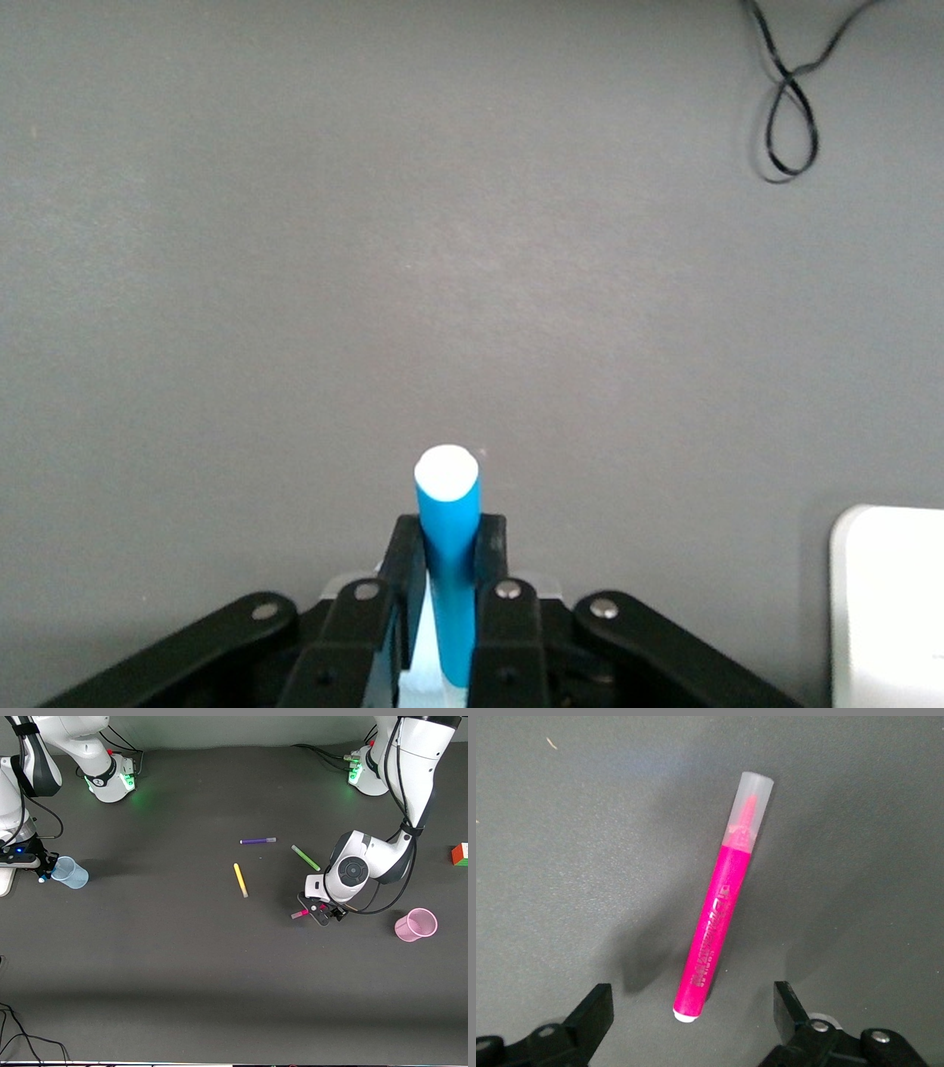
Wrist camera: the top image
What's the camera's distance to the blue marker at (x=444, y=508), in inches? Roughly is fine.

5 in.

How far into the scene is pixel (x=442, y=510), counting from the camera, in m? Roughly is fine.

0.14 m.

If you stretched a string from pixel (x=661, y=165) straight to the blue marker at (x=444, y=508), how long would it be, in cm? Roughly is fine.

31 cm.

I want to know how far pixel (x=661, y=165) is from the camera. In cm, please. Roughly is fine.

37 cm.

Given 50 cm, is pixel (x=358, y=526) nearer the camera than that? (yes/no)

Yes.

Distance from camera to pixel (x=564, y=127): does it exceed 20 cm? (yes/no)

Yes.

